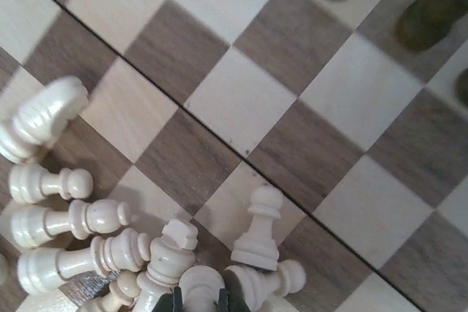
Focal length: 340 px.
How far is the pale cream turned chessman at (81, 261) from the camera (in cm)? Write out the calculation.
True span ≈ 4.9 cm
Edges: (17, 275), (149, 247)
Apparent span = √((149 − 17)² + (275 − 247)²) = 135 px
Depth = focal length × true span ÷ apparent span = 340 × 4.9 ÷ 135 = 12.3 cm
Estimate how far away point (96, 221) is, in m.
0.12
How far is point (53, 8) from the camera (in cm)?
13.2
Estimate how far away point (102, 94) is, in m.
0.13
